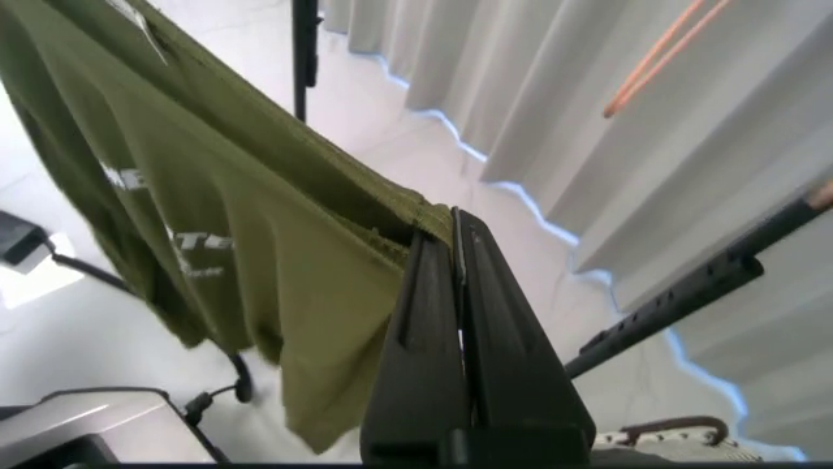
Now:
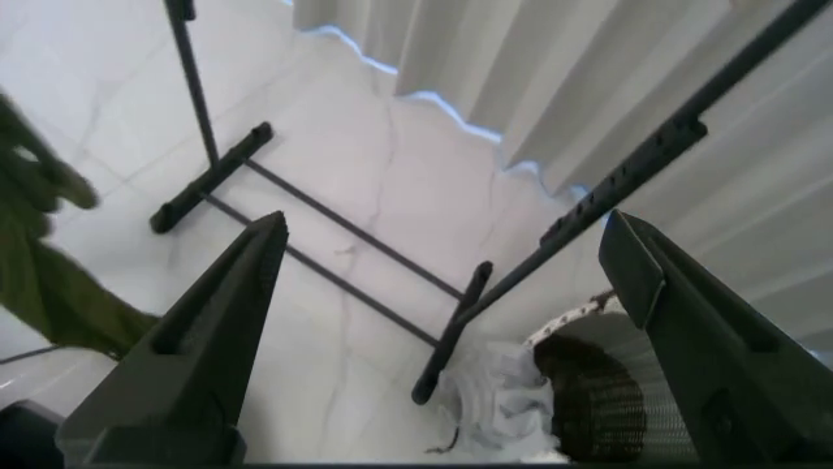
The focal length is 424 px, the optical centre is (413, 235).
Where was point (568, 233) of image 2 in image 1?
[607, 349]
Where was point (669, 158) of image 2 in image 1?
[719, 291]
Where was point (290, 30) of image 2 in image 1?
[401, 108]
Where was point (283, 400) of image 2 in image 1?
[293, 444]
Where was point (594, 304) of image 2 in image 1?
[623, 435]
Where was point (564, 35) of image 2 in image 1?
[656, 154]
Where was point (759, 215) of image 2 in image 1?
out of view
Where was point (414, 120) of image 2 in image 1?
[493, 207]
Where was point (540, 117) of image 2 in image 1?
[620, 229]
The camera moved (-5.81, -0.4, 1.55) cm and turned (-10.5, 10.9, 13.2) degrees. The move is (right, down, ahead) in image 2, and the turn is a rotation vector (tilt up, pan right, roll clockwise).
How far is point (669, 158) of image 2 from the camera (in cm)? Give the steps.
Match in image 1: (719, 291)
Lens distortion: small
Corrected for the turn = (719, 291) rotated by (10.5, -10.9, -13.2) degrees = (608, 156)
Parallax in x = 608 − 669 = -61 px
Pixels from centre = 608 − 413 = 195 px
Depth = (focal length × move right − pixels from centre × move ahead) / parallax = (424 × (-5.81) − 195 × 1.55) / (-61) = (-2463.44 − 302.25) / (-61) = -2765.69 / (-61) = 45.3 cm
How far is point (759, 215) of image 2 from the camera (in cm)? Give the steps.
Match in image 1: out of view, so can't triangulate
Depth by eye ≈ 105.9 cm
